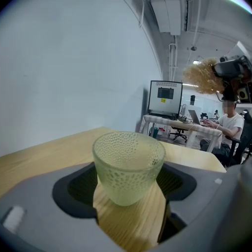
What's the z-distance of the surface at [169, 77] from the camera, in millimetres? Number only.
3080
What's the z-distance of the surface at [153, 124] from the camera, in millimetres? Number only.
1810
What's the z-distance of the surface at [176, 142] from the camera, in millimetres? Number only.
1865
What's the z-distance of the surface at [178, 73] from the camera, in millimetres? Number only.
2689
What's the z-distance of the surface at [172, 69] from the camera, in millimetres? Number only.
2429
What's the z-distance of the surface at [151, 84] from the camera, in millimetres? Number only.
876
